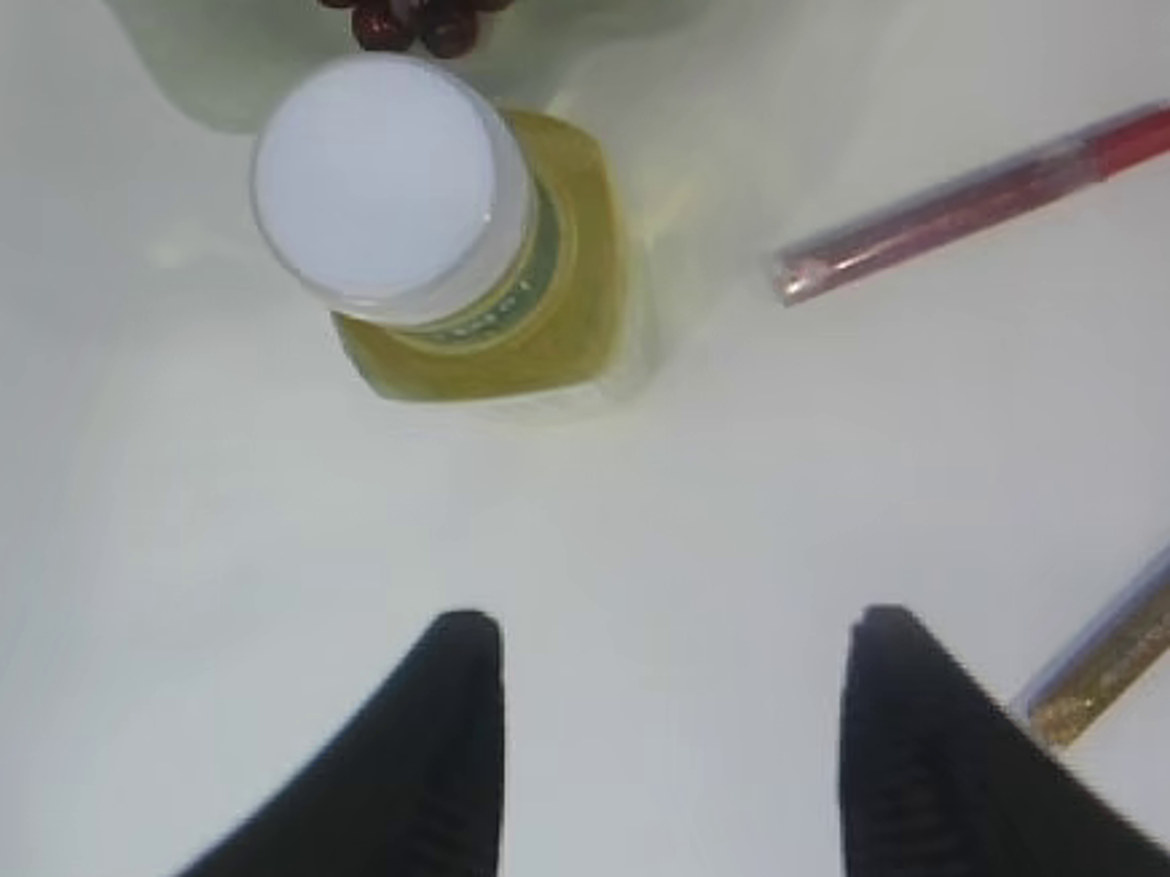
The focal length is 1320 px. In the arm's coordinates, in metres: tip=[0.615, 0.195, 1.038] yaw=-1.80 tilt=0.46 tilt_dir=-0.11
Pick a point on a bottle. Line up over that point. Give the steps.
Bottle: pixel (382, 191)
Where the gripper would land: (708, 538)
Gap right in the picture ≈ -0.047 m
Gap up in the picture ≈ 0.061 m
Picture right, in the arm's axes = (cos(yaw), sin(yaw)) = (cos(-1.80), sin(-1.80)) = (-0.227, -0.974)
Picture up, in the arm's axes = (-sin(yaw), cos(yaw)) = (0.974, -0.227)
Move = gap right × picture right + gap up × picture up = -0.047 × (-0.227, -0.974) + 0.061 × (0.974, -0.227) = (0.070, 0.032) m
New position = tip + move = (0.615, 0.195) + (0.070, 0.032) = (0.685, 0.227) m
Distance to move = √(0.070² + 0.032²) = 0.077 m
Already lined up (within 0.02 m)? 0.077 ≥ 0.02, so no
